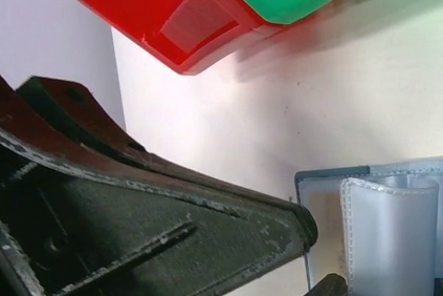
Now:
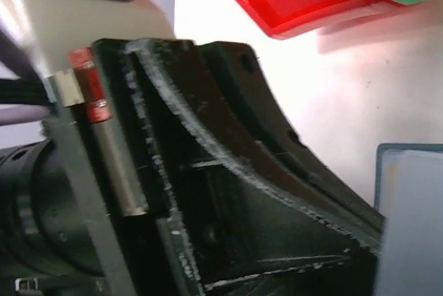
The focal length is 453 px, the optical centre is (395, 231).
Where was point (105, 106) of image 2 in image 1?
out of view
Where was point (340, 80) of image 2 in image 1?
[260, 108]
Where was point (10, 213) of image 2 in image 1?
out of view
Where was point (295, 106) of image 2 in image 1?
[227, 140]
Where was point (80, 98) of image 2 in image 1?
out of view
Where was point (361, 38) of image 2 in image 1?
[270, 61]
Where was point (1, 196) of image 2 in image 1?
out of view
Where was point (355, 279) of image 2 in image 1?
moved
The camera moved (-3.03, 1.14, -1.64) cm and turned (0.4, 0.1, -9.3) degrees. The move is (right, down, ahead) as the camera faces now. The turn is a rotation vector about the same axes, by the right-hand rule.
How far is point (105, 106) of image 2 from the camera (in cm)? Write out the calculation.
In image 1: out of view, so can't triangulate
Estimated depth ≈ 13.0 cm
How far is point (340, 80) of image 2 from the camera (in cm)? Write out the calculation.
In image 1: (260, 108)
Lens distortion: small
Without the rotation = (260, 108) rotated by (-0.4, -0.1, 9.3) degrees = (281, 91)
Parallax in x = 281 - 340 = -59 px
Pixels from centre = 281 - 395 = -114 px
Depth = (focal length * move right - pixels from centre * move ahead) / parallax = (453 * (-3.03) - (-114) * (-1.64)) / (-59) = (-1372.59 - 186.96) / (-59) = -1559.55 / (-59) = 26.4 cm
